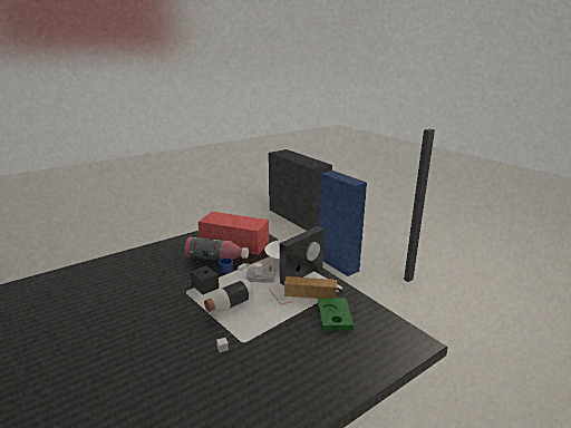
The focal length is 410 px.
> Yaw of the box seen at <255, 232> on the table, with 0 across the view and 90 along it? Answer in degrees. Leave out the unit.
20
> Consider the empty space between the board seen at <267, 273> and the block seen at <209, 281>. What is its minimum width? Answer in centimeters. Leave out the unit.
7.6
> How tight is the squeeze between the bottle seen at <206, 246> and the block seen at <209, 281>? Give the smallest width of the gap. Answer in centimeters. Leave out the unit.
8.2
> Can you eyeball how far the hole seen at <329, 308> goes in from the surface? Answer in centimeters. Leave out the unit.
0.5
